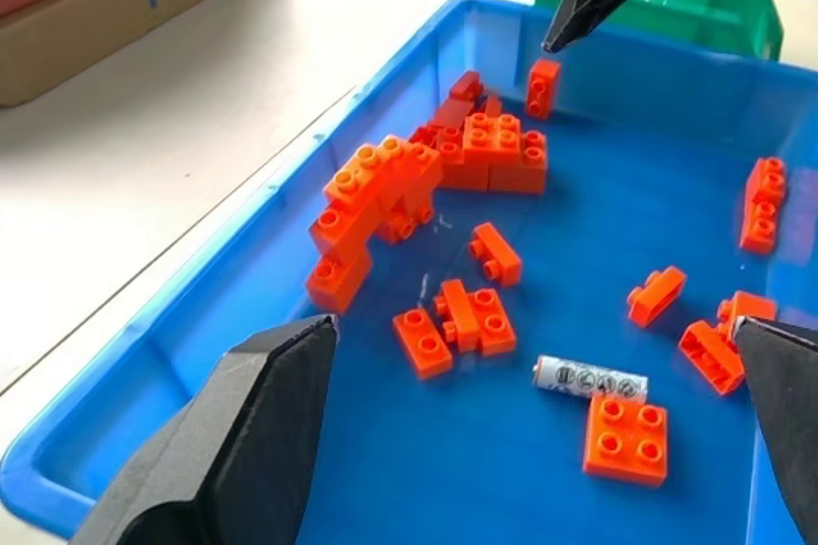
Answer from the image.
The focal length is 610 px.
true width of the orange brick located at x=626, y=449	30 mm.
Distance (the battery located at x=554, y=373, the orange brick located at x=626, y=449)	41 mm.
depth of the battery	247 mm.
